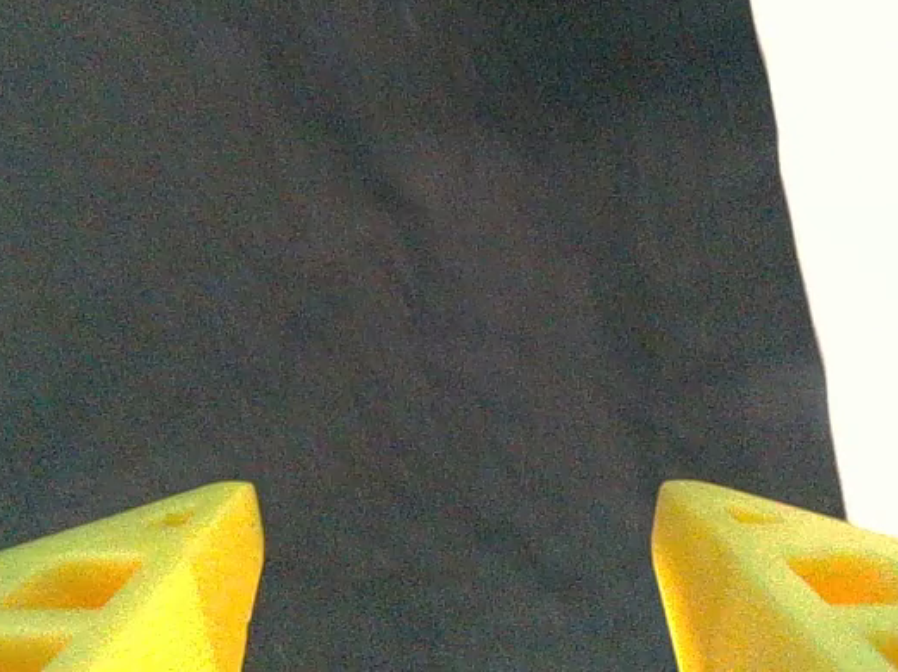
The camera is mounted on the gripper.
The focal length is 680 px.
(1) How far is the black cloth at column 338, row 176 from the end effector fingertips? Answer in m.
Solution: 0.152 m.
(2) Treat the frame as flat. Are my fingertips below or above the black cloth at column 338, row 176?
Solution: Below.
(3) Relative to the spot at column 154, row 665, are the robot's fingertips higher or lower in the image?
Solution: Higher.
